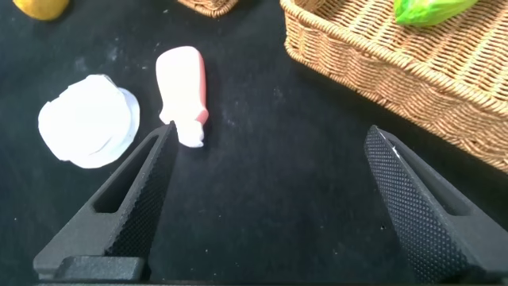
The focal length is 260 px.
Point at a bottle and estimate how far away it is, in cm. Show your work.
Pixel: (180, 64)
Endpoints: (162, 99), (205, 95)
Size in pixels = sqrt((205 - 162)^2 + (99 - 95)^2) = 43 px
True size: about 4.8 cm
Depth = focal length * true size / size in pixels = 260 * 4.8 / 43 = 29.0 cm
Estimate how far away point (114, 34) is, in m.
0.364
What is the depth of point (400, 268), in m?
0.206
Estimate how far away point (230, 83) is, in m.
0.297
